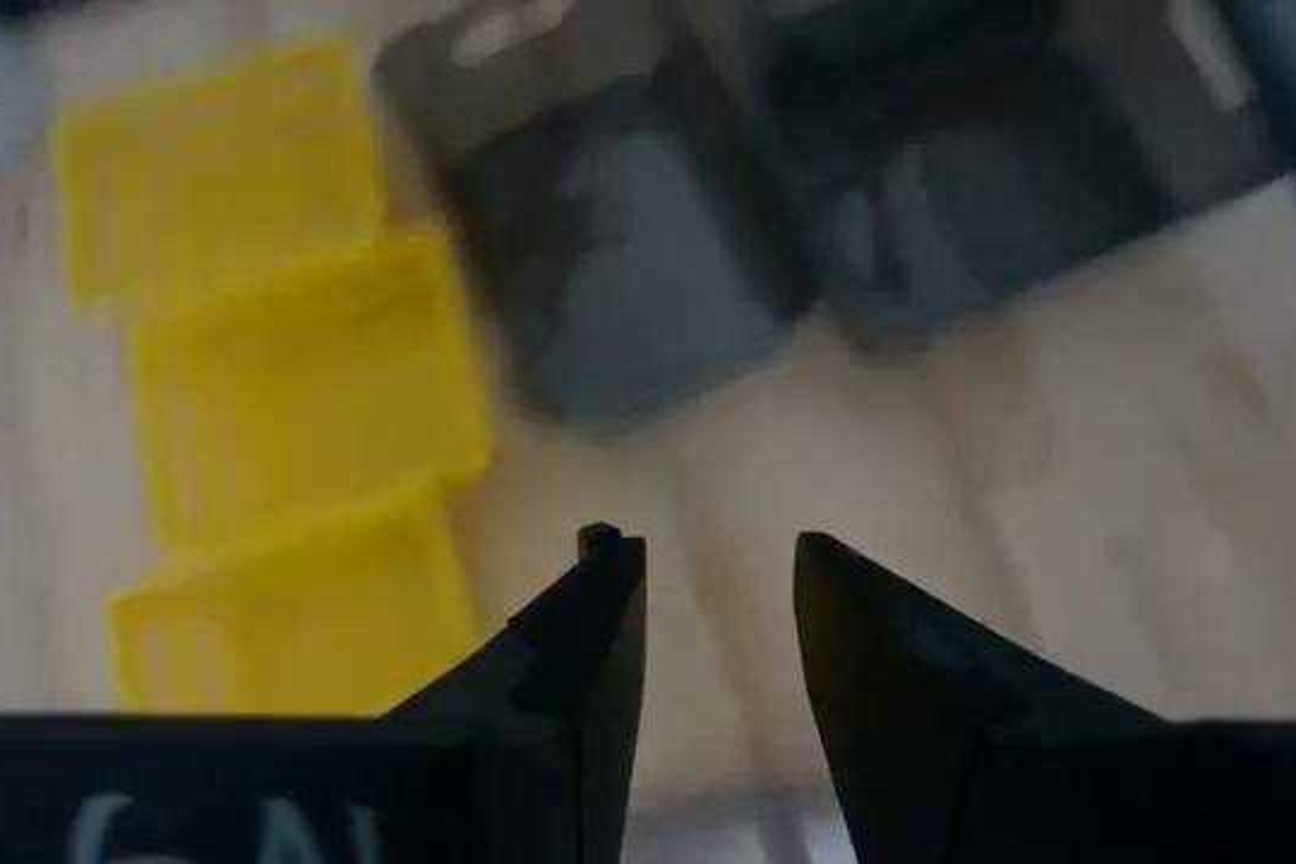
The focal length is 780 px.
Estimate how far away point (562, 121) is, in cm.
40.2
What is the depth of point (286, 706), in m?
0.365
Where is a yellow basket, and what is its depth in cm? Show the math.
Position in the image: (222, 176)
Opposite edges: (187, 80), (243, 282)
Size in pixels = √((243 - 187)² + (282 - 80)²) = 210 px
Physical size ≈ 10.3 cm
Distance from the camera = focal length · physical size / size in pixels = 780 · 10.3 / 210 = 38.3 cm
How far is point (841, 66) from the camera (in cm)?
37.6
